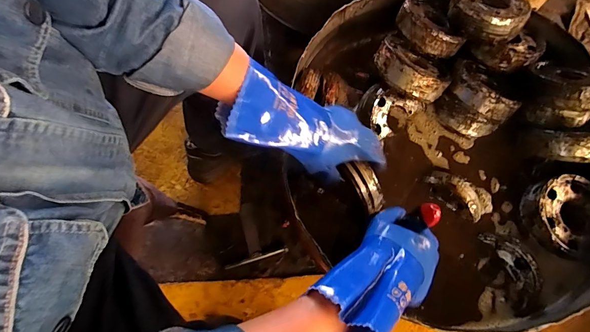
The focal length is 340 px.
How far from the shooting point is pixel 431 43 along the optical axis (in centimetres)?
51.4

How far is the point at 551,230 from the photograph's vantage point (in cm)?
44.8

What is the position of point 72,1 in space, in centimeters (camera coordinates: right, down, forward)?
(-16.8, -12.6, 26.9)

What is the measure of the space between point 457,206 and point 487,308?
14.1 cm

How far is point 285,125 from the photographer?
379 millimetres

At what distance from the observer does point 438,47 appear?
51.5 cm

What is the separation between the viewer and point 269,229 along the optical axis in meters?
0.77

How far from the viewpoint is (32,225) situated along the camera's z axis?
206 millimetres

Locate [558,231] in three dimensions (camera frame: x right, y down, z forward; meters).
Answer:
(0.368, 0.092, 0.451)

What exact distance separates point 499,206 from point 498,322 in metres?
0.16

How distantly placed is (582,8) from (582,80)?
2.062 feet

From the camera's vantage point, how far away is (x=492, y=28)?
19.22 inches

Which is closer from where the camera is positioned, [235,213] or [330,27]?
[330,27]

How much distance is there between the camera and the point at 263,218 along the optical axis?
787 mm

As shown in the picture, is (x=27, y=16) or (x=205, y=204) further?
(x=205, y=204)

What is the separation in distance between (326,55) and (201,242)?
476mm

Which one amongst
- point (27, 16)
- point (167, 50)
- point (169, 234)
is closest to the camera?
point (27, 16)

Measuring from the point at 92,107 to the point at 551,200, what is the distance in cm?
57.8

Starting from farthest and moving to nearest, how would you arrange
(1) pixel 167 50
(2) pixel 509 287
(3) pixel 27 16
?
1. (2) pixel 509 287
2. (1) pixel 167 50
3. (3) pixel 27 16

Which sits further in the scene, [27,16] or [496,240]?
[496,240]

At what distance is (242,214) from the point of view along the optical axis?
790 millimetres

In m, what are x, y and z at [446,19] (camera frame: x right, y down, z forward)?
(0.253, -0.244, 0.545)

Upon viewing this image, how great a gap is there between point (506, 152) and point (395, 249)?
312 millimetres
